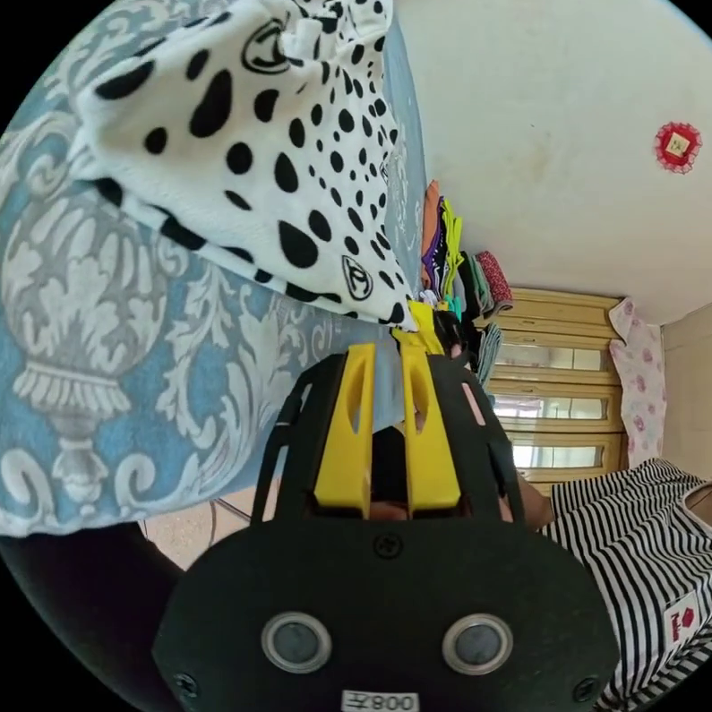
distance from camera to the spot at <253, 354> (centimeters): 17.4
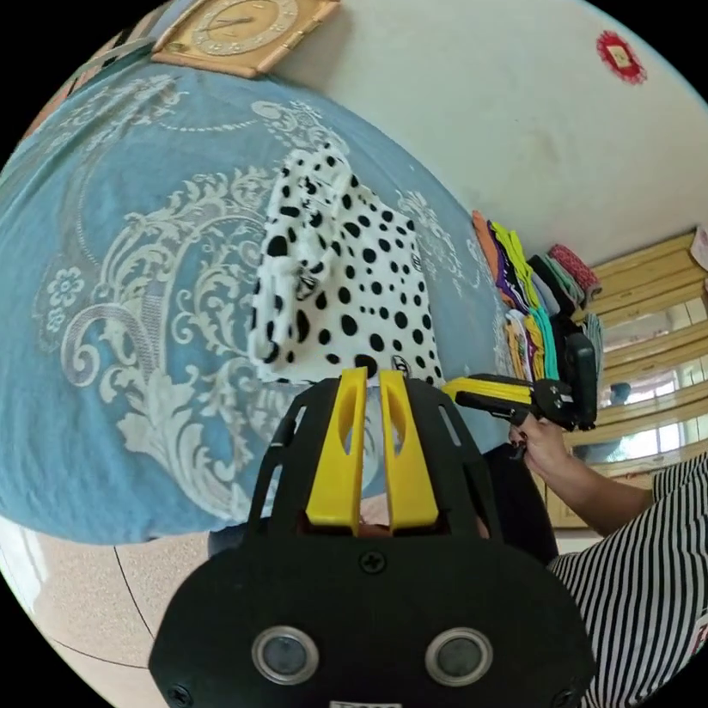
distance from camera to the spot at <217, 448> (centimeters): 19.8
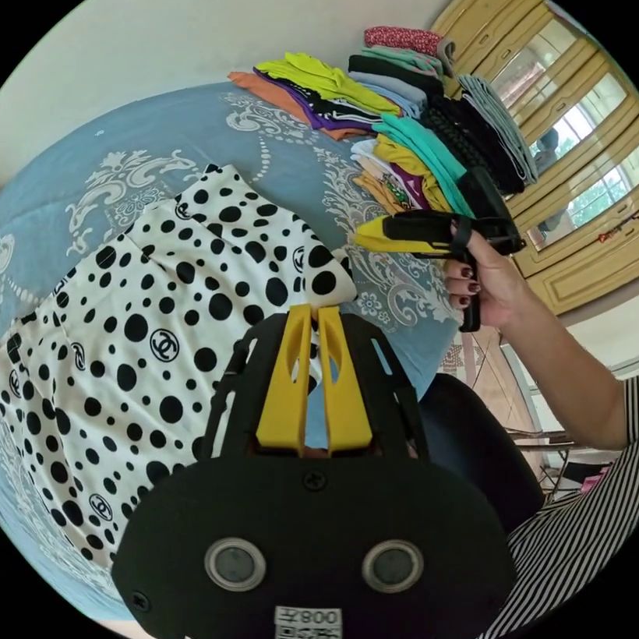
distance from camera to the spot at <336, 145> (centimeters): 54.9
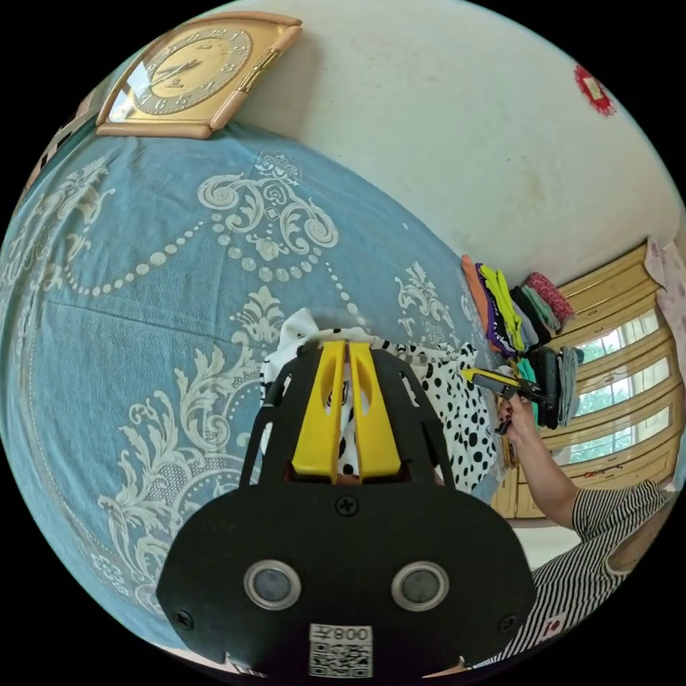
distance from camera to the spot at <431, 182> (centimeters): 64.4
